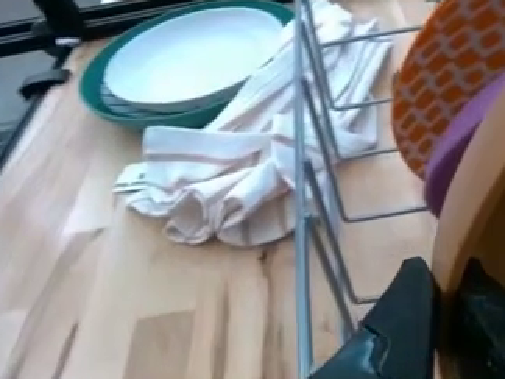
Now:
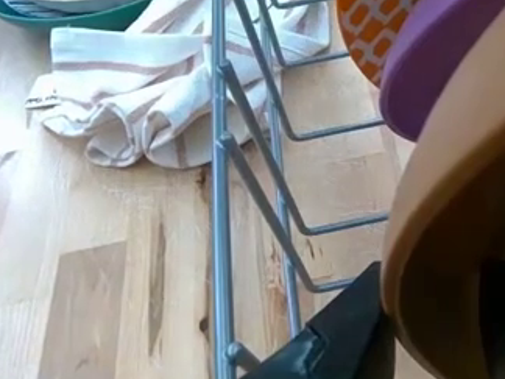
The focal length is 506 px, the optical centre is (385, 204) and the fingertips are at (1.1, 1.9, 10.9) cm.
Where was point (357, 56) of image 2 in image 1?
[405, 153]
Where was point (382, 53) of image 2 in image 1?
[425, 151]
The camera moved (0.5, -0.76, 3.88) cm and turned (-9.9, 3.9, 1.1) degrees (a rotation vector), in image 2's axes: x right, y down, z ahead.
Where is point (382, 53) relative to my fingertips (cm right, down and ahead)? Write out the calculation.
Same point in image 1: (425, 151)
Lens distortion: small
Corrected for the turn = (425, 151) rotated by (9.9, -3.9, -1.1) degrees = (389, 60)
Parallax in x = 389 - 382 = 7 px, too small to triangulate
Depth ~ 22.2 cm
Right of the camera = (x - centre x) * depth / focal length = (382 - 385) * 22.2 / 506 = -0.1 cm
Down from the camera = (y - centre y) * depth / focal length = (53 - 204) * 22.2 / 506 = -6.6 cm
Offset = (right, down, depth) - fingertips = (-0.1, -6.6, 22.2) - (1.1, 1.9, 10.9) = (-1.2, -8.5, 11.3) cm
Is that point where the fingertips would close? no
